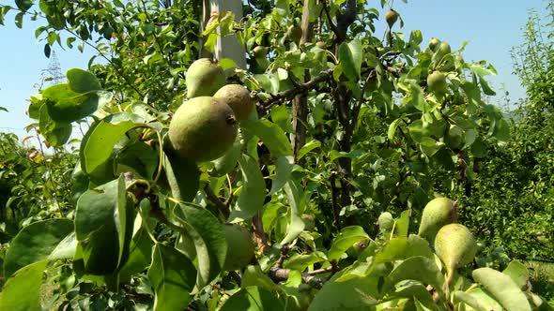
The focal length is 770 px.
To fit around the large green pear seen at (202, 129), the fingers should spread 0.053 m.
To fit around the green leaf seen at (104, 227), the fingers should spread 0.043 m.
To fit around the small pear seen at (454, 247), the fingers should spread 0.036 m.
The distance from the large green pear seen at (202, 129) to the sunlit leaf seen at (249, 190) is 0.137 m.
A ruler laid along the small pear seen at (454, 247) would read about 0.052 m.
